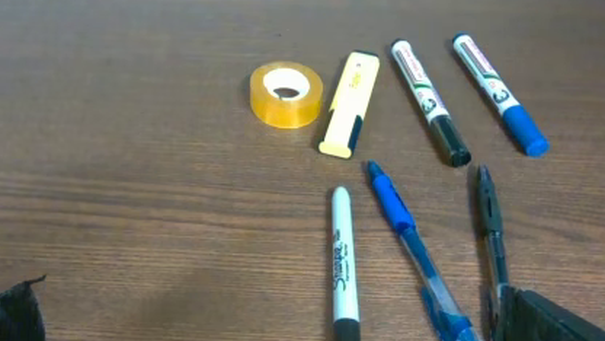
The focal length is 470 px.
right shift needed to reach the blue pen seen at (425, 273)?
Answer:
Yes
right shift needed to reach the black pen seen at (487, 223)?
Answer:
Yes
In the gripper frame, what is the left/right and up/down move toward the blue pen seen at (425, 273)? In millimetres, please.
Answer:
Right by 80 mm and down by 98 mm
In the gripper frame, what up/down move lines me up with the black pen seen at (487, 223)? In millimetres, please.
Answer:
Down by 87 mm
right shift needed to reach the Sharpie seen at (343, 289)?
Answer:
Yes
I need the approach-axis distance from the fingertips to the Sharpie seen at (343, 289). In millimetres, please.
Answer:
Approximately 114 mm
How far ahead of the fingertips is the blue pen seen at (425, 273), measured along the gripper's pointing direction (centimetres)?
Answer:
Approximately 12.9 cm
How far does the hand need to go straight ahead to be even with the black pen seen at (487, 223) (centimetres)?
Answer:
Approximately 15.8 cm
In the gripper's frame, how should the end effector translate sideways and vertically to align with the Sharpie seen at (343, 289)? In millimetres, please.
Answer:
Right by 34 mm and down by 97 mm
